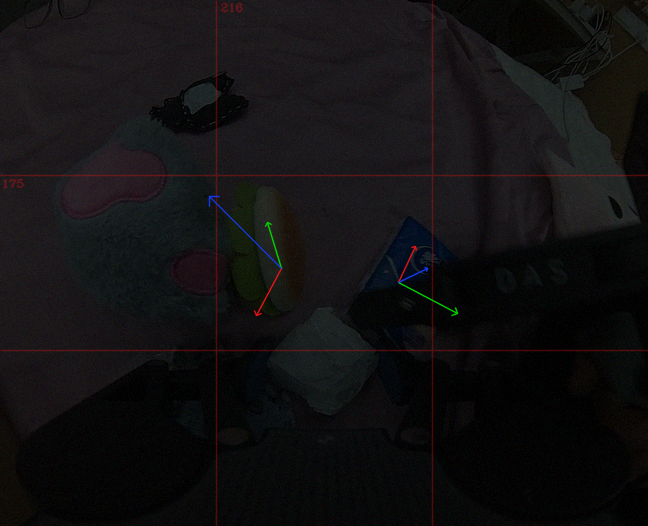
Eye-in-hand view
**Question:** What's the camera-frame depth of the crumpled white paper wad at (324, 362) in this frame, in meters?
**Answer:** 0.130 metres

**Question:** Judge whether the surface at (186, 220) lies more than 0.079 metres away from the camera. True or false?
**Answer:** true

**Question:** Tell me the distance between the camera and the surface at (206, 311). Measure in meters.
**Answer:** 0.118 metres

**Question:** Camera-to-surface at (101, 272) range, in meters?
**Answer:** 0.090 metres

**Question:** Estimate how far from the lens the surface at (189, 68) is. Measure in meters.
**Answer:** 0.209 metres

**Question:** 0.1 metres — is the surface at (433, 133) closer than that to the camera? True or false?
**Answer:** false

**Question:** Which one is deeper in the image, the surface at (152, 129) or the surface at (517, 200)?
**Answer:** the surface at (517, 200)

